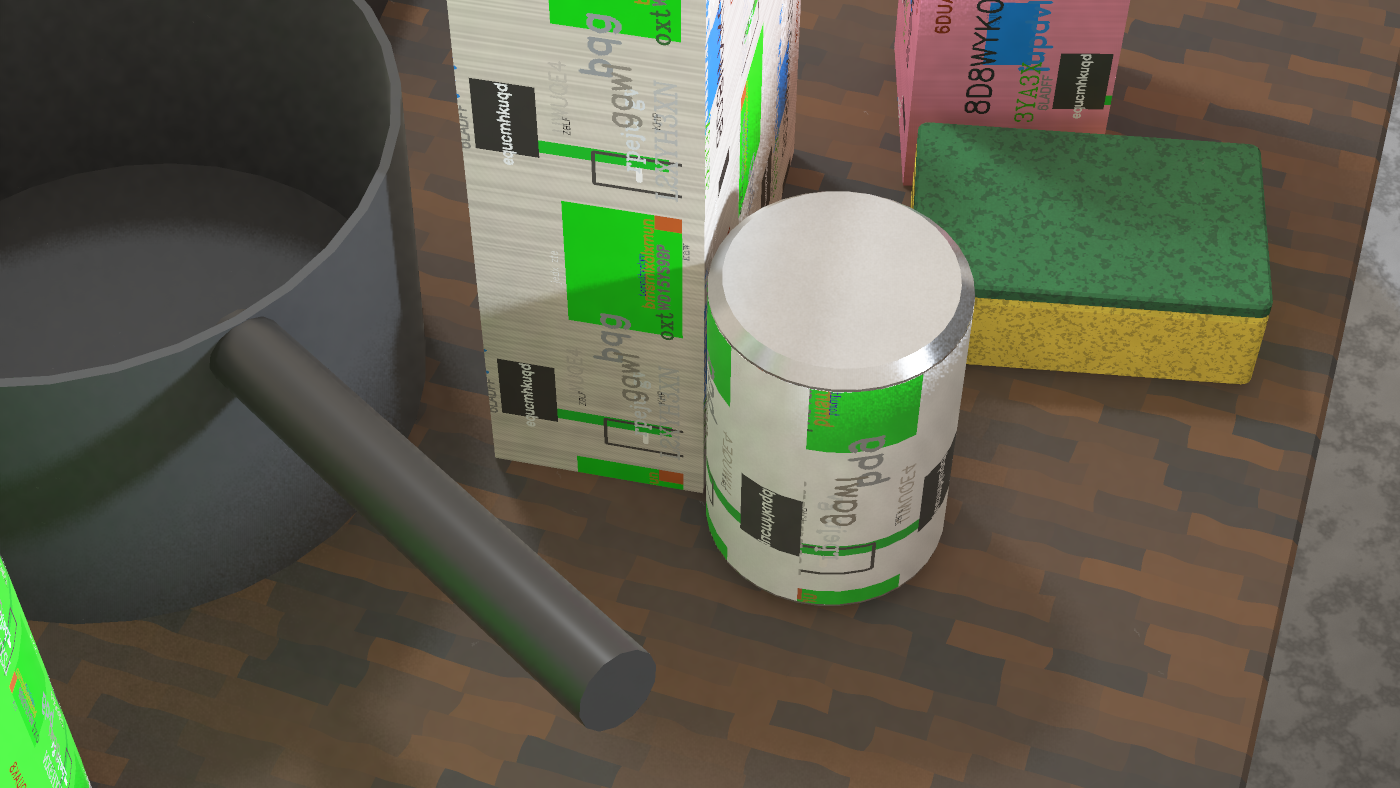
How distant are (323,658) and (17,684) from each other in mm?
154

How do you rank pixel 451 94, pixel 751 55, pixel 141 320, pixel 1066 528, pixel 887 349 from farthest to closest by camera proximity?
pixel 451 94 > pixel 141 320 > pixel 1066 528 > pixel 751 55 > pixel 887 349

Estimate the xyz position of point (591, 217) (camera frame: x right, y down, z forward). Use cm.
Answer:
(-3.0, -4.9, 64.7)

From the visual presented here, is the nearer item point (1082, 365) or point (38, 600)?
point (38, 600)

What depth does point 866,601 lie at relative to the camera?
70.9cm

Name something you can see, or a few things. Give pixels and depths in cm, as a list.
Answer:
- sponge (1104, 248): 74.7 cm

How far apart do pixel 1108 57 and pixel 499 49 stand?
0.824ft

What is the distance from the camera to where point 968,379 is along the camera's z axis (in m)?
0.764

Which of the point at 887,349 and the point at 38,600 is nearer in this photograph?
the point at 887,349

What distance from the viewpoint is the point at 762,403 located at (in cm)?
63.9

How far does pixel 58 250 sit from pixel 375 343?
0.532 feet

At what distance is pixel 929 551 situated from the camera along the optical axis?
70.9 centimetres

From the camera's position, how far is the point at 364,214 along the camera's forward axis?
652 mm

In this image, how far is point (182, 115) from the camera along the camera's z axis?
803mm

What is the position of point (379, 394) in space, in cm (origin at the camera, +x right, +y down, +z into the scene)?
(-9.7, 0.0, 70.9)

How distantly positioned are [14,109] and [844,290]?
0.314m

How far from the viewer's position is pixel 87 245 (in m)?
0.796

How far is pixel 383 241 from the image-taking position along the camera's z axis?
67.4 centimetres
